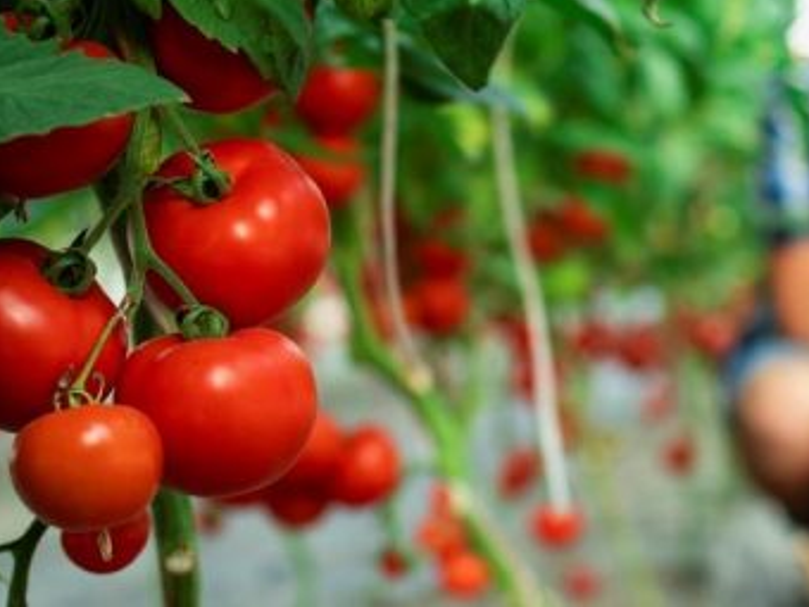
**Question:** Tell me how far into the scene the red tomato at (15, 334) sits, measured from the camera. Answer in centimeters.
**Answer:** 91.2 centimeters.

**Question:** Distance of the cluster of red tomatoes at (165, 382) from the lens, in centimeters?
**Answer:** 92.4 centimeters.

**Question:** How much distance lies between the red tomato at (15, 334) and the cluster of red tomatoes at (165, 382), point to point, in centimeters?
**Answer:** 5.9 centimeters.

